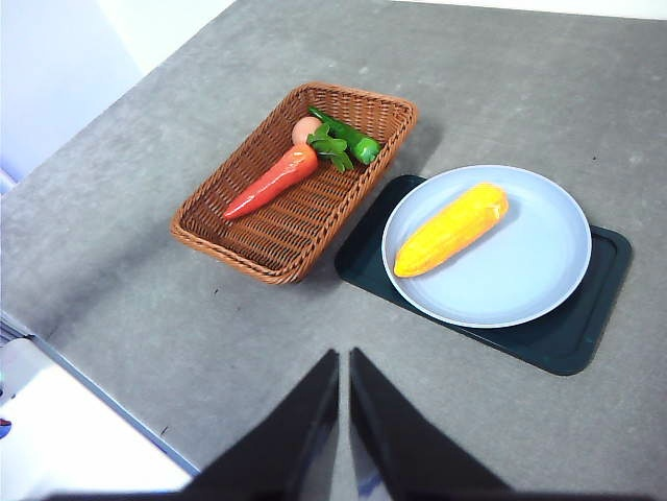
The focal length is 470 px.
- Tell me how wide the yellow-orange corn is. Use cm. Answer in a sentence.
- It's about 4.4 centimeters across.
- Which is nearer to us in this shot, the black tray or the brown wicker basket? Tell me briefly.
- Should be the black tray.
